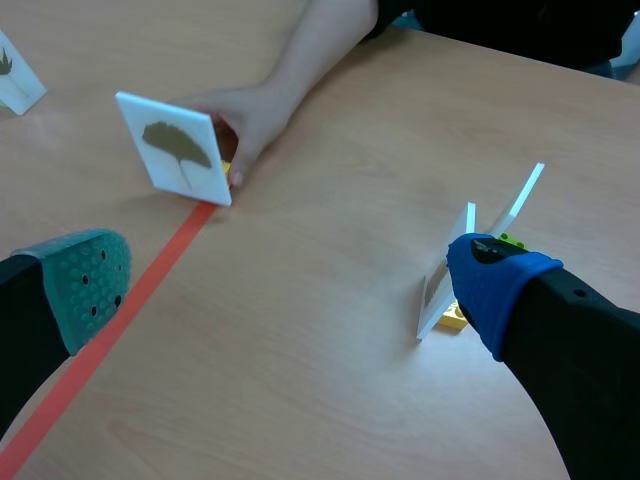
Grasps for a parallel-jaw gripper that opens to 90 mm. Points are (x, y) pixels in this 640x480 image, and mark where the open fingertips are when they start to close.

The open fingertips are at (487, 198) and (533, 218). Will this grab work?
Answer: Yes

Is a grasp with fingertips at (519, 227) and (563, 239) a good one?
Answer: No

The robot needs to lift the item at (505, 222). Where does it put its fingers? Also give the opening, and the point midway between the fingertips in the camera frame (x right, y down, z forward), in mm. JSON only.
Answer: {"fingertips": [[493, 201], [526, 218]], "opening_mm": 29, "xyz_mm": [154, -24, 326]}

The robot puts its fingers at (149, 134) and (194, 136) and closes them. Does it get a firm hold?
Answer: No

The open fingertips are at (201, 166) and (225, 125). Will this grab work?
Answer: Yes

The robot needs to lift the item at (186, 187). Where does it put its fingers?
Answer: [[121, 132], [222, 138]]

